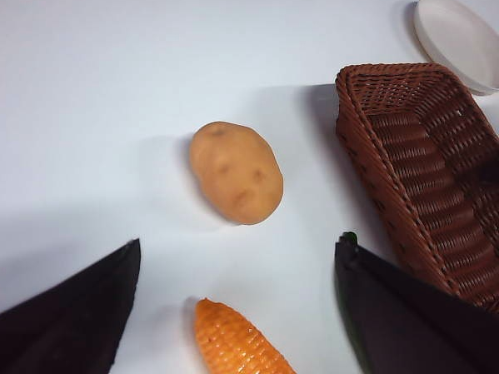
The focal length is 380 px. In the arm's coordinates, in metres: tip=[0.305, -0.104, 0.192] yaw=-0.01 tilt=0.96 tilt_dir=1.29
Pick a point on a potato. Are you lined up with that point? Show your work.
Potato: at (237, 173)
Where the gripper would land, going straight down: (153, 334)
Gap right in the picture ≈ 0.041 m
Gap up in the picture ≈ 0.106 m
Picture right, in the arm's axes = (cos(yaw), sin(yaw)) = (cos(-0.01), sin(-0.01)) = (1.000, -0.010)
Picture up, in the arm's axes = (-sin(yaw), cos(yaw)) = (0.010, 1.000)
Move = gap right × picture right + gap up × picture up = 0.041 × (1.000, -0.010) + 0.106 × (0.010, 1.000) = (0.042, 0.106) m
Goal = tip + move = (0.305, -0.104) + (0.042, 0.106) = (0.347, 0.002) m
Distance to move = √(0.042² + 0.106²) = 0.114 m
Lined up (within 0.02 m)? 0.114 ≥ 0.02, so no
